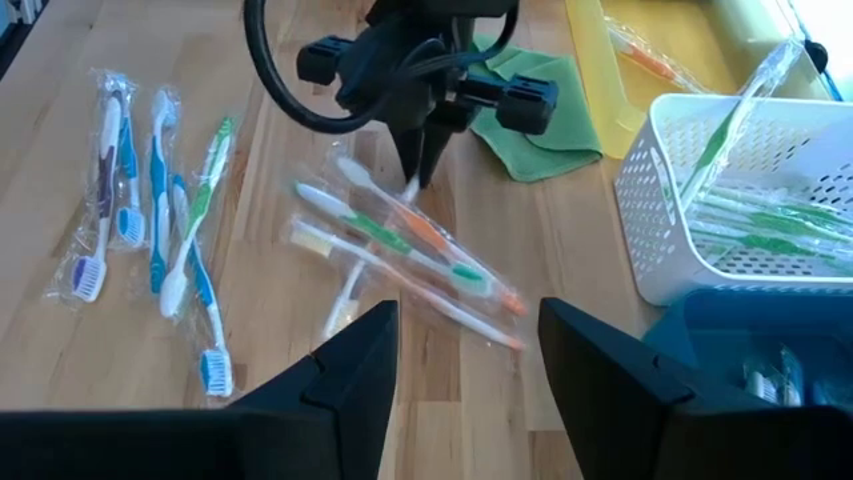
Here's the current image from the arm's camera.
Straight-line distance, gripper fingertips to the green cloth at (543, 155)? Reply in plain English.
The straight-line distance between the gripper tips and the green cloth at (543, 155) is 30.7 centimeters.
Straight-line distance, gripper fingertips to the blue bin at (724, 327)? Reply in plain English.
The straight-line distance between the gripper tips and the blue bin at (724, 327) is 30.0 centimeters.
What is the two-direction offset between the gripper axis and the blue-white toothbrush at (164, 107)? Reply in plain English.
To center the blue-white toothbrush at (164, 107) on the tool axis, the gripper moves 24.7 centimeters left and 3.2 centimeters up.
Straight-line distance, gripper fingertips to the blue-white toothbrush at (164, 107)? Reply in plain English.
The straight-line distance between the gripper tips and the blue-white toothbrush at (164, 107) is 38.4 centimeters.
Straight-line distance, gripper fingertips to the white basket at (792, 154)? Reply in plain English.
The straight-line distance between the gripper tips and the white basket at (792, 154) is 40.5 centimeters.
